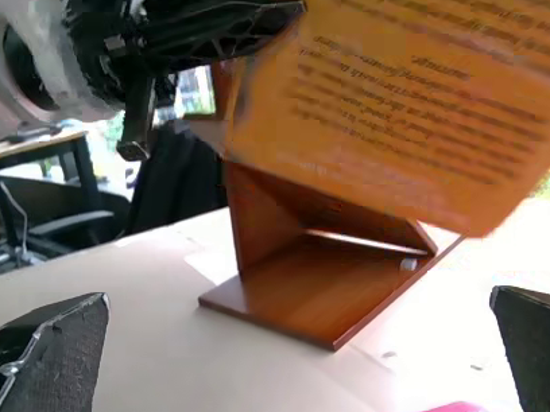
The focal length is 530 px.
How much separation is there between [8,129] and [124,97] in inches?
2.70

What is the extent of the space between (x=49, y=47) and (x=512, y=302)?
20.8 cm

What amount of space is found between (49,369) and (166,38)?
7.40 inches

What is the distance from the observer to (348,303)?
1.427 ft

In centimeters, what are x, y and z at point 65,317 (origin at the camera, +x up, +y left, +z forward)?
(-1.7, 3.3, 8.1)

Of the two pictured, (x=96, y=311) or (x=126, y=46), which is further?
(x=126, y=46)

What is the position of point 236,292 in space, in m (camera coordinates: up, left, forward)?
(-0.080, 0.035, 0.483)

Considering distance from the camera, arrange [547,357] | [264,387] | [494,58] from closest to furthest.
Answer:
[547,357] → [494,58] → [264,387]

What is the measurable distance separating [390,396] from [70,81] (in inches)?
10.14

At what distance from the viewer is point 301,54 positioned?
23.7 centimetres

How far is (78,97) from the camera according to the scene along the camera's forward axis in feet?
0.804

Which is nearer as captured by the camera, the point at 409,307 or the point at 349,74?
the point at 349,74

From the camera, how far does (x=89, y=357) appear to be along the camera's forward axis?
3.52 inches

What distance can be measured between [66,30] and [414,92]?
149mm

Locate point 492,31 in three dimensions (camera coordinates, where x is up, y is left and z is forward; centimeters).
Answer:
(6.7, -8.3, 21.3)

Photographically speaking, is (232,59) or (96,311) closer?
(96,311)

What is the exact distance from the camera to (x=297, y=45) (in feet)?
0.771

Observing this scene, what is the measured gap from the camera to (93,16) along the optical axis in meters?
0.223

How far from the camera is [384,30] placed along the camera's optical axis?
0.224 m

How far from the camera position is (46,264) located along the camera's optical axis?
655mm

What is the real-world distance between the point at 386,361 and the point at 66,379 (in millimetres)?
318

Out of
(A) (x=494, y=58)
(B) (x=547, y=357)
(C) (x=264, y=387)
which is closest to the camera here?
(B) (x=547, y=357)

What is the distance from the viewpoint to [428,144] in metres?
0.244
